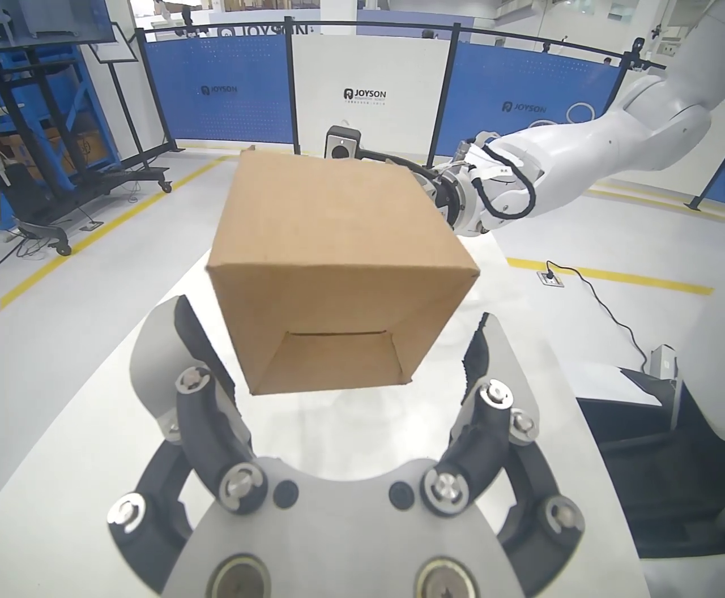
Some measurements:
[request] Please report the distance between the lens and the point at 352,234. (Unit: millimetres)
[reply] Maybe 86 millimetres.
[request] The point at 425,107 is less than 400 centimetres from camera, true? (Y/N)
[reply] Y
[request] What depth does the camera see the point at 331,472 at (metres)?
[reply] Approximately 0.253 metres.
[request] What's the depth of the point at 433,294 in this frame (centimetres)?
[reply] Somewhere near 9.1 centimetres.
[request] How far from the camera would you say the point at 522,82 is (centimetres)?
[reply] Around 225.0 centimetres.
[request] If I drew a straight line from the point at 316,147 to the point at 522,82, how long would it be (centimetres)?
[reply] That's roughly 202.5 centimetres.
